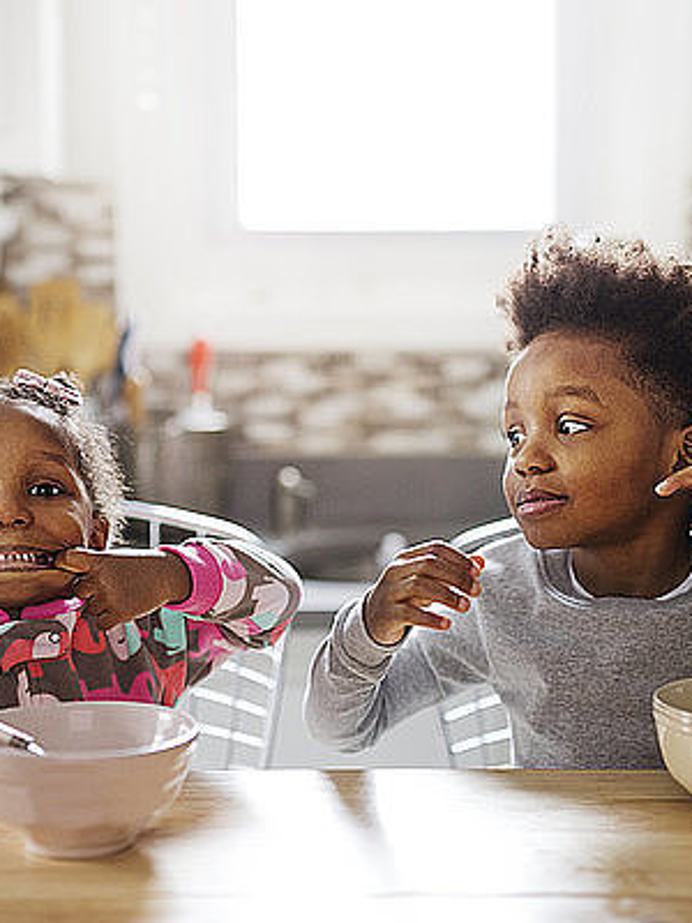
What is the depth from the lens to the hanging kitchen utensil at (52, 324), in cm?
228.5
